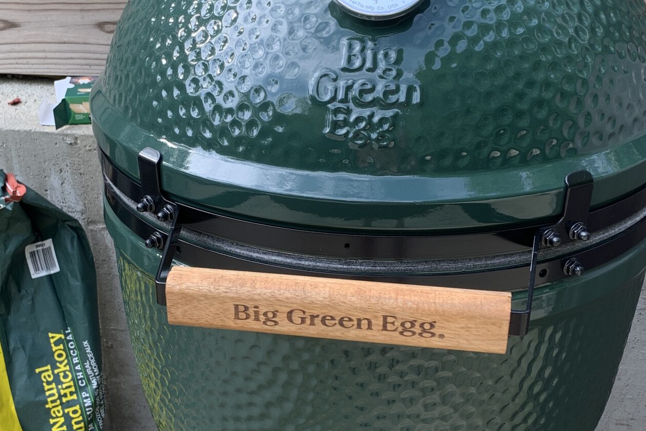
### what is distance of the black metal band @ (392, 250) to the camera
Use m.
0.94 metres

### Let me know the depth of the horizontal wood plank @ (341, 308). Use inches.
36 inches

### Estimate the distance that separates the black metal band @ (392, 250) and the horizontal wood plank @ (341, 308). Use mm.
74 millimetres

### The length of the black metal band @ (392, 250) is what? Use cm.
44 centimetres

